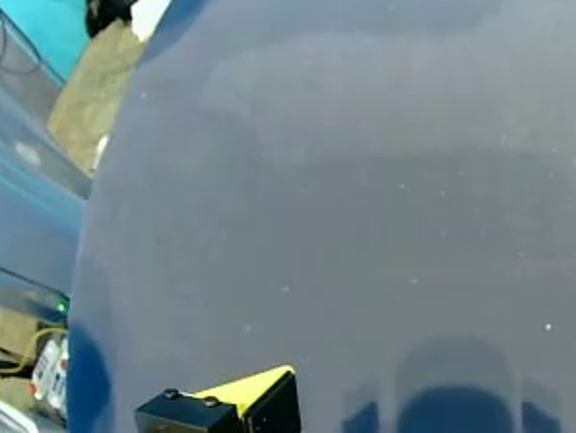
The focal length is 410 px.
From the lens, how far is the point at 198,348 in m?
0.282

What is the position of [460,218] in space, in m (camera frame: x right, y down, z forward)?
(0.108, 0.001, 0.242)

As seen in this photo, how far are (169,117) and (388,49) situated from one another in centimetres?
21.6

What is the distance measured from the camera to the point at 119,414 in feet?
0.957

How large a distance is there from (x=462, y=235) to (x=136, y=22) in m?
2.299

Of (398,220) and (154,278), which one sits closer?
(398,220)

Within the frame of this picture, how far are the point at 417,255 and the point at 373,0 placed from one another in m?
0.257

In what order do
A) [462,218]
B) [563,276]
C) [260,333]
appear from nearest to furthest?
[563,276]
[462,218]
[260,333]

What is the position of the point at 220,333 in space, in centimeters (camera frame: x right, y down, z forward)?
(-5.2, 7.9, 27.9)

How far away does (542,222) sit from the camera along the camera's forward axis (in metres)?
0.219

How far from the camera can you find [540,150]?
0.236 metres

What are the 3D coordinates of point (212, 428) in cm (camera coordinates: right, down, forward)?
(-1.9, 4.3, 7.8)

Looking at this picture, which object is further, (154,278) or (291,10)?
(291,10)

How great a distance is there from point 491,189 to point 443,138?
5.2 cm

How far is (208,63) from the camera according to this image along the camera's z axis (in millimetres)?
398

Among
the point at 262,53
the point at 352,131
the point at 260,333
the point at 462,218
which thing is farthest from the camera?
the point at 262,53

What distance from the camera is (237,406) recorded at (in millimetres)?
93

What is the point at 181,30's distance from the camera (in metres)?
0.450

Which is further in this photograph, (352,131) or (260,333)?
(352,131)

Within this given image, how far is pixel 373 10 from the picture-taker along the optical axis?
346 mm

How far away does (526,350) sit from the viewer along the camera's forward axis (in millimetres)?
196

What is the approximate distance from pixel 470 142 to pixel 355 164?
8.2 centimetres

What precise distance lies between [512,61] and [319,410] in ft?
0.964
